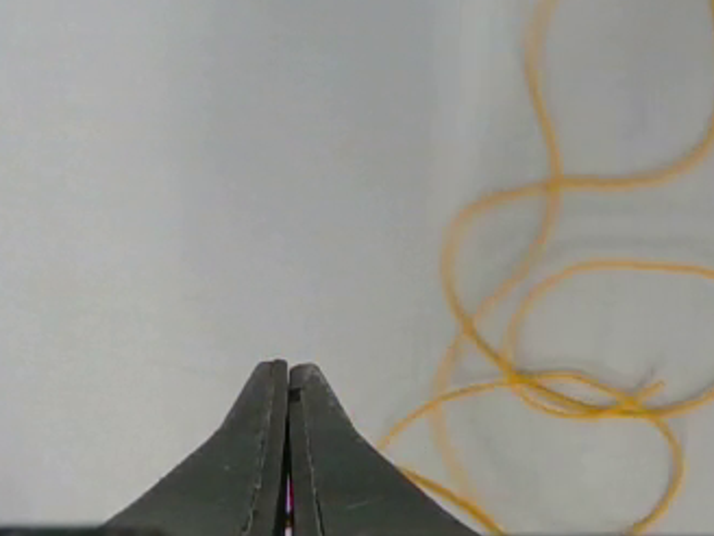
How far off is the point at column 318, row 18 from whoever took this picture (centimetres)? around 32.4 cm
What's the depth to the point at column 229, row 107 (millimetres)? around 336 mm
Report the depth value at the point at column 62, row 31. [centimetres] around 35.4 cm
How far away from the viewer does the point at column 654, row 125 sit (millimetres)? around 296 mm
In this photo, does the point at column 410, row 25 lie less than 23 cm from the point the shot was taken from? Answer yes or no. no
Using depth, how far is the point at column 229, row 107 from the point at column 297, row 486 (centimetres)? around 26.2 cm
